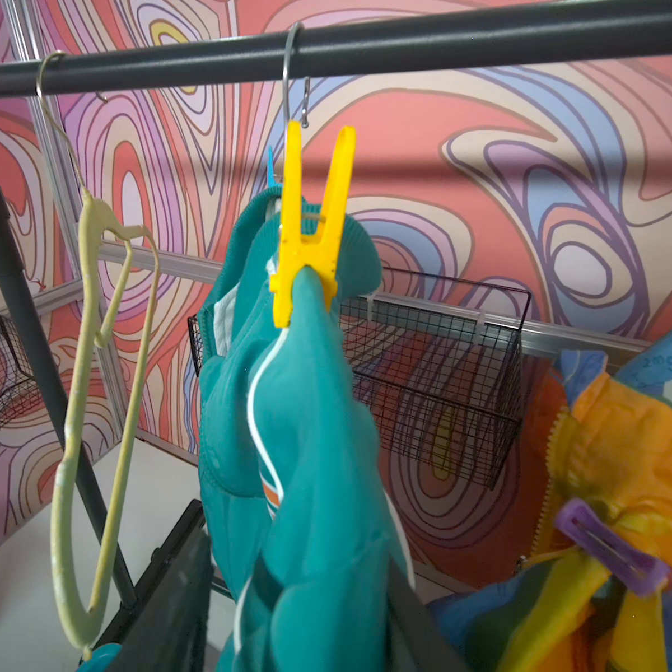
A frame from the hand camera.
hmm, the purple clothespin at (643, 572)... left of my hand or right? Right
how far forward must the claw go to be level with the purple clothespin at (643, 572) 1.2cm
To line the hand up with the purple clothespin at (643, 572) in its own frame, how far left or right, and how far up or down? 11.3cm to the right; 2.6cm down
